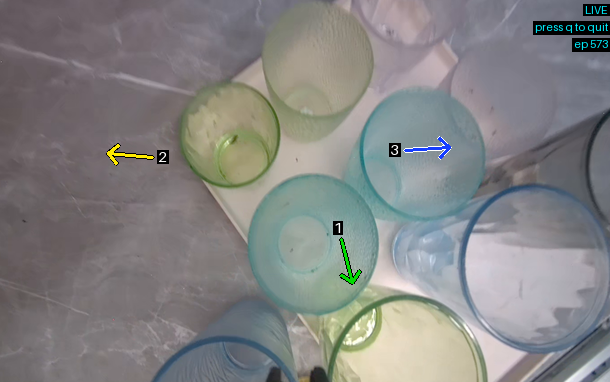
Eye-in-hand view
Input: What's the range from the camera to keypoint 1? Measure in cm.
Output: around 17.7 centimetres
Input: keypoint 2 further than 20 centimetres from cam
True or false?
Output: true
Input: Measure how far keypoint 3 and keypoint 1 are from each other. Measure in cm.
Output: around 10.0 centimetres
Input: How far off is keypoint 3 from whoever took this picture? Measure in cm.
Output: around 19.4 centimetres
